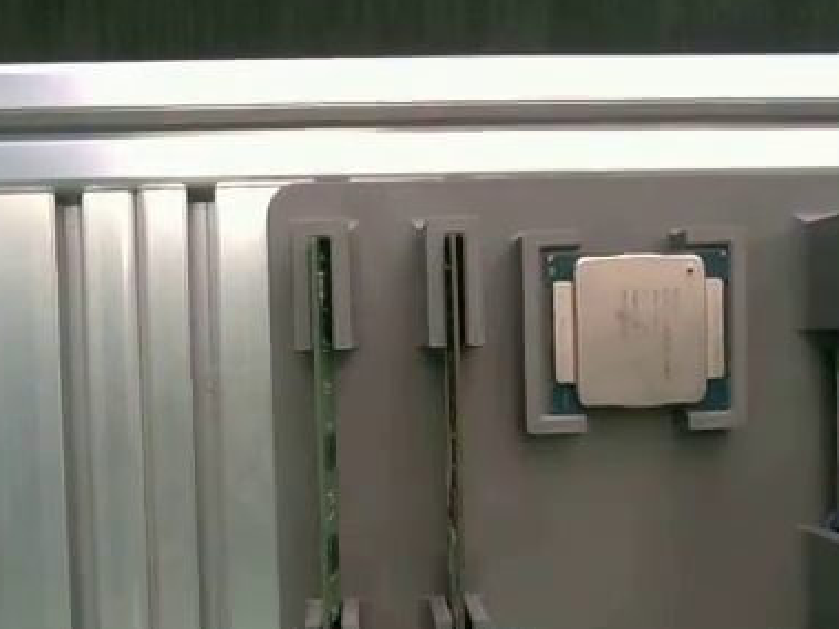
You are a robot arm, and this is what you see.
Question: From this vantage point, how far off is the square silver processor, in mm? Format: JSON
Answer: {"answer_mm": 246}

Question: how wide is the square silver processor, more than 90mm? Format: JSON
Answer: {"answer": false}

